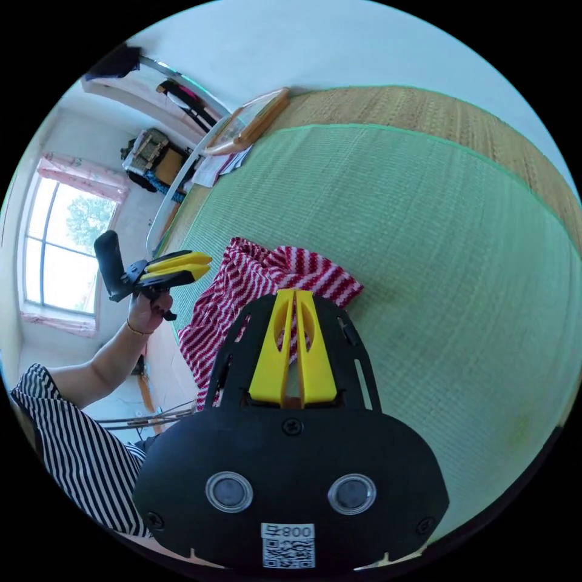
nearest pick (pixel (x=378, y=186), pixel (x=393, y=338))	pixel (x=393, y=338)
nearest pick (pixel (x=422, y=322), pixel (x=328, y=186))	pixel (x=422, y=322)
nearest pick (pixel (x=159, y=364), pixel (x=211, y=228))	pixel (x=211, y=228)
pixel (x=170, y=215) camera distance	105 inches
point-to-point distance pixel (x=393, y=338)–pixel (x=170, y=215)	157 inches
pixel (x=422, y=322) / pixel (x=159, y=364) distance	140 inches
